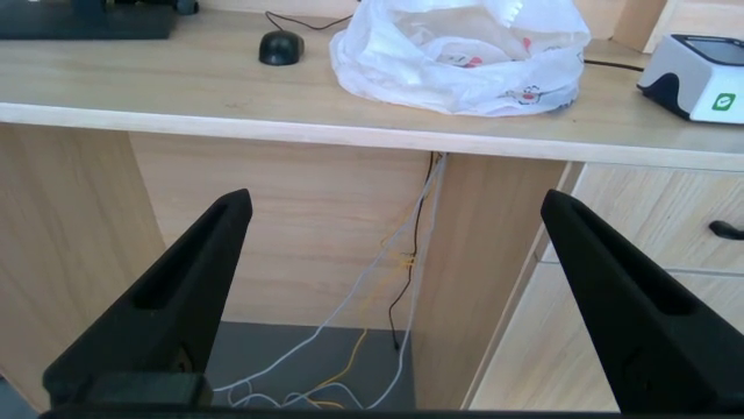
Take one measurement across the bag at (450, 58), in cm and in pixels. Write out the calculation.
Real span ≈ 29.0 cm
Edge pixels: (331, 58), (582, 58)
Span in the image = 582 - 331 = 251 px
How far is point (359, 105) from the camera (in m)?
0.38
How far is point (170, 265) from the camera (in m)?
0.09
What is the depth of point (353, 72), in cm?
39.8
